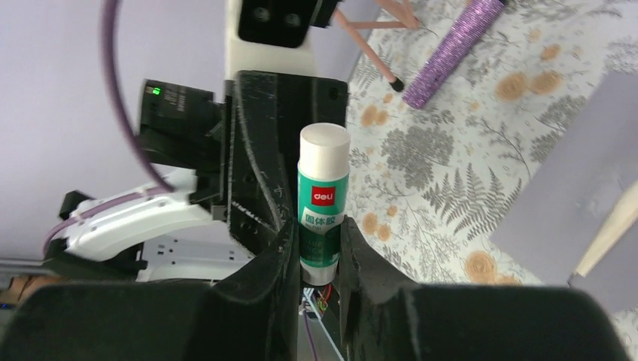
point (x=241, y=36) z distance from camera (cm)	18.6
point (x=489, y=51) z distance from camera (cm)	46.1
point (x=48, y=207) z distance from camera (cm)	66.7
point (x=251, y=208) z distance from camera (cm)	19.5
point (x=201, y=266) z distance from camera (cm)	51.1
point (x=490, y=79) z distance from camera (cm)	45.0
